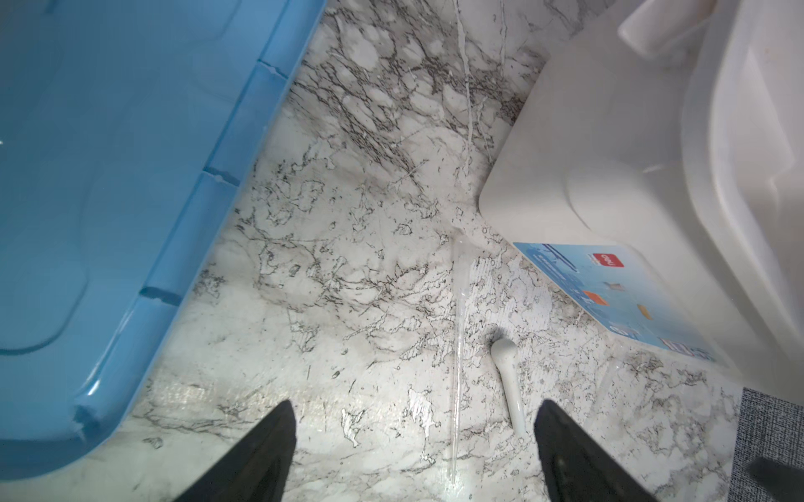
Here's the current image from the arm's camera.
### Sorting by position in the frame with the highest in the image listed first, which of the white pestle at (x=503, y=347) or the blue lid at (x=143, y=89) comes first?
the blue lid

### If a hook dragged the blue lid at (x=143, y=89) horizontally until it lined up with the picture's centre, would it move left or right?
right

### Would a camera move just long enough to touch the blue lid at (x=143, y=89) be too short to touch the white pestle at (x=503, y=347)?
yes

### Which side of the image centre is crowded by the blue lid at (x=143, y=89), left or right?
left

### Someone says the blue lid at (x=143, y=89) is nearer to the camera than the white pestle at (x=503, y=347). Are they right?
yes

